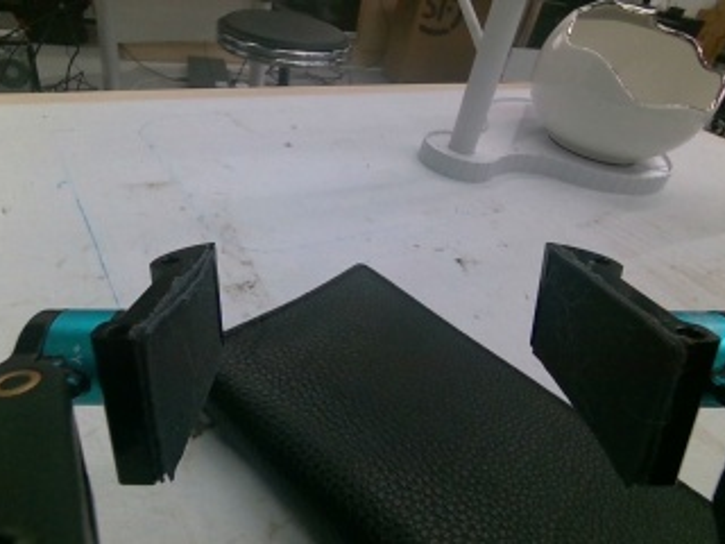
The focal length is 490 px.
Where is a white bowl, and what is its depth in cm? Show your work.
Location: (630, 98)
Edge pixels: (549, 37), (689, 136)
Size in the image = √((689 - 549)² + (136 - 37)²) = 171 px
Actual size ≈ 12.7 cm
Depth = focal length · actual size / size in the image = 490 · 12.7 / 171 = 36.4 cm
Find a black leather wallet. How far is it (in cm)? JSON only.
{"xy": [429, 447], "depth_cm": 15.0}
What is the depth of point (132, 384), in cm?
6.9
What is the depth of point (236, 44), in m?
1.07
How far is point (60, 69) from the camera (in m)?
1.96
